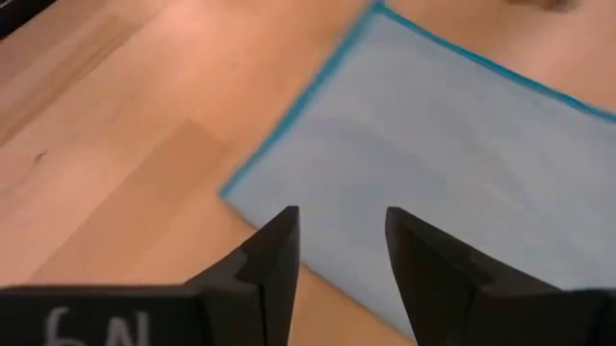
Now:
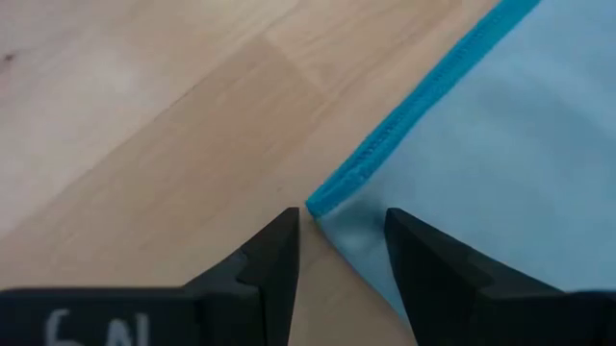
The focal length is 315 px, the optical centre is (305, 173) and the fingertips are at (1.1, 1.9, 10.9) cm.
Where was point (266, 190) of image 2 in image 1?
[192, 199]
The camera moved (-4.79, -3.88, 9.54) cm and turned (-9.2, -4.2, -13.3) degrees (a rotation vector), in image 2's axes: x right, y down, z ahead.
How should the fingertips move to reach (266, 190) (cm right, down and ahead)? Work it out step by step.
Same point in image 1: (192, 199)
Lens distortion: small
Without the rotation = (192, 199) rotated by (9.2, 4.2, 13.3) degrees = (220, 125)
Parallax in y = 125 - 190 = -65 px
Pixels from centre = 125 - 173 = -48 px
Depth = (focal length × move down - pixels from centre × move ahead) / parallax = (315 × (-3.88) - (-48) × 9.54) / (-65) = (-1222.2 - (-457.92)) / (-65) = -764.28 / (-65) = 11.8 cm
Right of the camera = (x - centre x) × depth / focal length = (266 - 305) × 11.8 / 315 = -1.5 cm
Down from the camera = (y - centre y) × depth / focal length = (190 - 173) × 11.8 / 315 = 0.6 cm
From the fingertips = (right, down, depth) - fingertips = (-1.5, 0.6, 11.8) - (1.1, 1.9, 10.9) = (-2.6, -1.3, 0.9) cm
Between the fingers? maybe
